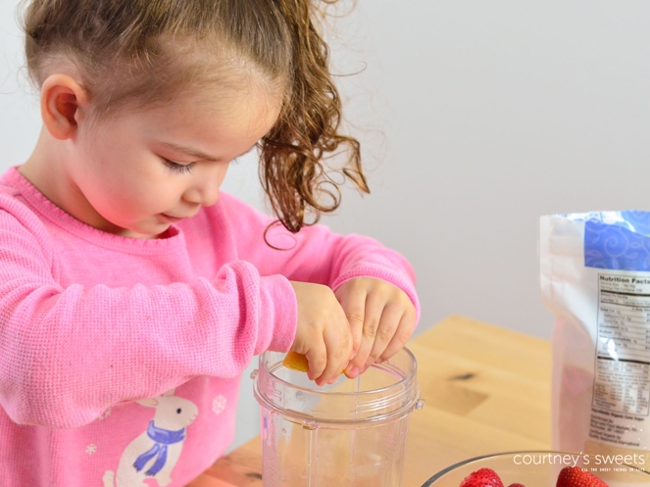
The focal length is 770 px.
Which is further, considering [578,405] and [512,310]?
[512,310]

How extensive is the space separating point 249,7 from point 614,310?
0.38 metres

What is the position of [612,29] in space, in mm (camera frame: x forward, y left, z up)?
(1213, -456, 339)

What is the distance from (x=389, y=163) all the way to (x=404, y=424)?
3.07 feet

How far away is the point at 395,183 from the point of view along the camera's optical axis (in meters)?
1.52

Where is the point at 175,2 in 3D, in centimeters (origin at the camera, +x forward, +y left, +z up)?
(57, 11, 18)

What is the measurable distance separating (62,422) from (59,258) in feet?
0.65

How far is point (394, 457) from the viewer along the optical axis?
0.62m

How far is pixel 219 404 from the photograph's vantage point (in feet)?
2.68

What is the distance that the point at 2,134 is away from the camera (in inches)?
35.9

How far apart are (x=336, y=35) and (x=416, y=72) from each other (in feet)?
2.10

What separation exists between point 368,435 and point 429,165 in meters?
0.92

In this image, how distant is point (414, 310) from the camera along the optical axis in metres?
0.68

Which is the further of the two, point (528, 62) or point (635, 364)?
point (528, 62)

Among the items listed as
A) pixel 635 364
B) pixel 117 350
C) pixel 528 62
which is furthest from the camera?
pixel 528 62

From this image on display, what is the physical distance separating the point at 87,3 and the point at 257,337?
0.29 meters

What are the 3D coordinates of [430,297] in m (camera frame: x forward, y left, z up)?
(1.55, -0.21, -0.11)

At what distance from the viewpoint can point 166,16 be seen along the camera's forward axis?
0.57 meters

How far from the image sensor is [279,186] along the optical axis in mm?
786

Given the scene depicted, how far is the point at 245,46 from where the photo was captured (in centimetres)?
61

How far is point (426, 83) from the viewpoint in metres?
1.42

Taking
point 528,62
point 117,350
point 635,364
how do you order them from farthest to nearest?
point 528,62 > point 635,364 > point 117,350

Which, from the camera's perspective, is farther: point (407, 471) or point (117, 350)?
point (407, 471)
